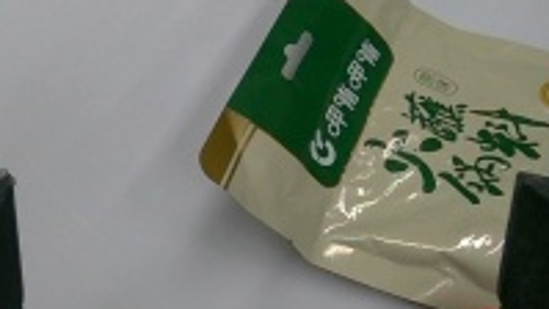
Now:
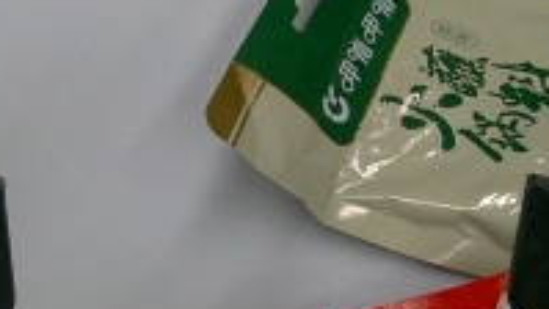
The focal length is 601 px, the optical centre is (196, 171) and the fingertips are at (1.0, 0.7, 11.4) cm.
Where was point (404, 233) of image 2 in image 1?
[387, 272]
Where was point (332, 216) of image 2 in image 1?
[318, 255]
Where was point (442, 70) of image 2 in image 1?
[423, 116]
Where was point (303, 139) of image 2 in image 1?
[291, 181]
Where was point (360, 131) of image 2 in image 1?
[345, 173]
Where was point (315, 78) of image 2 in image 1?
[304, 123]
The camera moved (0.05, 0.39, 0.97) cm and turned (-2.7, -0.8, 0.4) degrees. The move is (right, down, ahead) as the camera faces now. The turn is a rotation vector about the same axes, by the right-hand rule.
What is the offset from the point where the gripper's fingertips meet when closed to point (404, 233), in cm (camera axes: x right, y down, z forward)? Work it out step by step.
Match in image 1: (387, 272)
Lens distortion: small
Without the rotation = (387, 272) rotated by (2.7, 0.8, -0.4) degrees = (396, 242)
Parallax in y = 242 - 233 = 9 px, too small to triangulate
Depth by eye ≈ 18.2 cm
Right of the camera = (x - centre x) · depth / focal length = (404 - 196) · 18.2 / 601 = 6.3 cm
Down from the camera = (y - centre y) · depth / focal length = (233 - 171) · 18.2 / 601 = 1.9 cm
Offset = (right, down, depth) - fingertips = (6.3, 1.9, 18.2) - (1.0, 0.7, 11.4) = (5.3, 1.2, 6.8) cm
Between the fingers? no
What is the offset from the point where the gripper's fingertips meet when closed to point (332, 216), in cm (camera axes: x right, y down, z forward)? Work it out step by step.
Match in image 1: (318, 255)
Lens distortion: small
Without the rotation = (318, 255) rotated by (2.7, 0.8, -0.4) degrees = (327, 226)
Parallax in y = 226 - 216 = 10 px
Pixels from centre = 226 - 171 = 55 px
Depth = (focal length · move down - pixels from centre · move ahead) / parallax = (601 · 0.39 - 55 · 0.97) / 10 = (234.39 - 53.35) / 10 = 181.04 / 10 = 18.1 cm
Right of the camera = (x - centre x) · depth / focal length = (332 - 196) · 18.1 / 601 = 4.1 cm
Down from the camera = (y - centre y) · depth / focal length = (216 - 171) · 18.1 / 601 = 1.4 cm
Offset = (right, down, depth) - fingertips = (4.1, 1.4, 18.1) - (1.0, 0.7, 11.4) = (3.1, 0.7, 6.7) cm
Between the fingers? no
